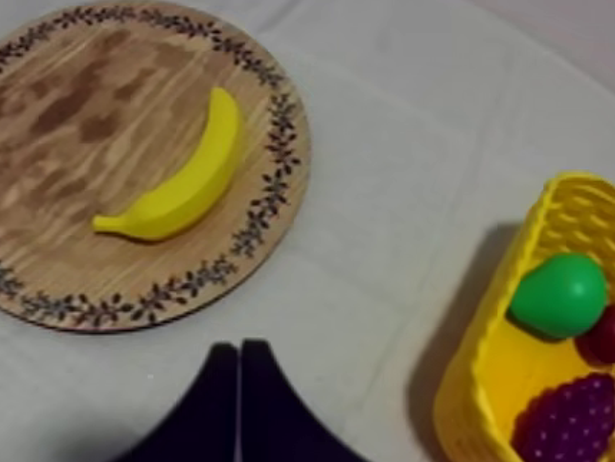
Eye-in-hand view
For this image, determine the depth of the banana seen at (179,182). In inches, please.

14.2

For this image, determine the depth of the green pear seen at (556,293). In inches, please.

14.5

Along the viewing direction, how far away is the board seen at (36,118)? In inches, please.

15.7

Which is closer: the small red fruit seen at (609,333), the spot at pixel (518,139)?

small red fruit seen at (609,333)

In this image, is the spot at pixel (164,95) over 10 in away from the camera?

yes

Taking depth into account, what's the distance between the spot at pixel (480,356) and the banana seen at (179,182)? In inches, please.

8.6

Farther one, the spot at pixel (480,356) or the spot at pixel (217,122)?

spot at pixel (217,122)

Is the spot at pixel (336,322) nearer than 24 in to the camera or not?

yes

